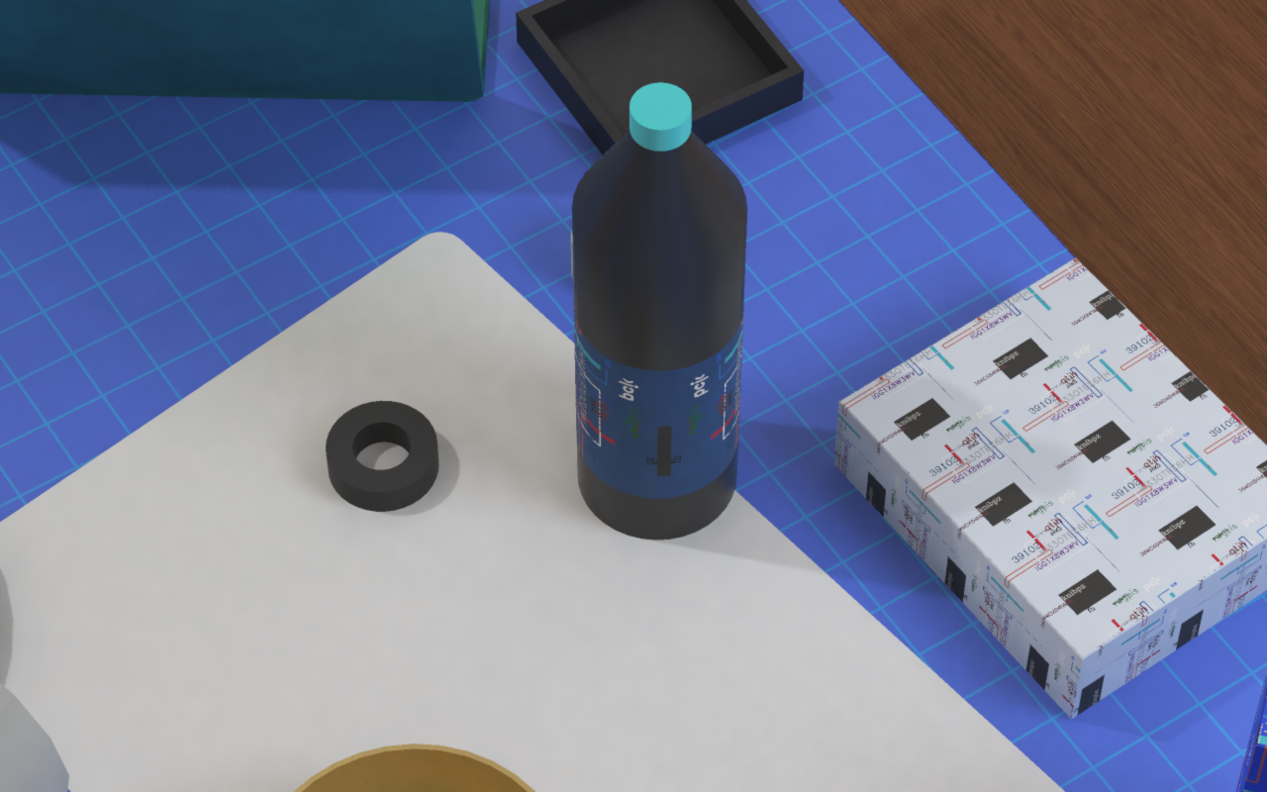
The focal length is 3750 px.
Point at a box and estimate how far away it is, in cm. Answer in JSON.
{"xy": [1066, 484], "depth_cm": 198.8}
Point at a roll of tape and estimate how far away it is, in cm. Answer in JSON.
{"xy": [384, 482], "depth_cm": 203.8}
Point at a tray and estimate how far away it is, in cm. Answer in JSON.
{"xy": [659, 49], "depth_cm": 224.4}
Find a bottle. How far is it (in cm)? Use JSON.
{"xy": [658, 324], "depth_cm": 188.1}
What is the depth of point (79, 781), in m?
1.950
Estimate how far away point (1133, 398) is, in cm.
202.1
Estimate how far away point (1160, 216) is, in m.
3.026
